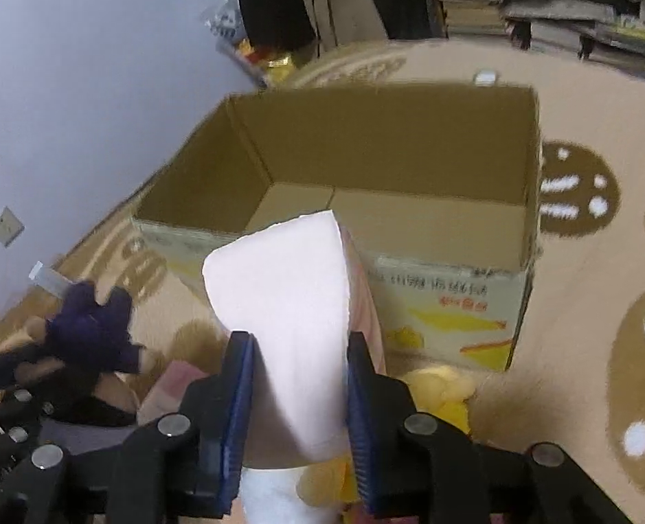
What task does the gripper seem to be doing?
It seems to be picking up soft items and putting them into the open box.
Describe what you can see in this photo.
A black gripper is holding a soft-looking white and pink item in front of an open, empty cardboard box. The box sits on a tan, fuzzy surface with a brown and white pattern, and there are soft toys nearby. A plain pale wall is on the left, and there are stacks of papers or books at the top right.
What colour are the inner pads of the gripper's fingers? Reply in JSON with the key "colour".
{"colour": "blue"}
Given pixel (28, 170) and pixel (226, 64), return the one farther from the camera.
Pixel (226, 64).
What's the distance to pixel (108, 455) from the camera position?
71 mm.
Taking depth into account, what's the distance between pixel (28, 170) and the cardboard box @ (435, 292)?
1182 mm.
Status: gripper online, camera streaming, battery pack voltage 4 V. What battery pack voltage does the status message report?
The status message reports a battery pack voltage of 4 V.
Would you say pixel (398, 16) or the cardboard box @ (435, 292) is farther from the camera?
Pixel (398, 16).
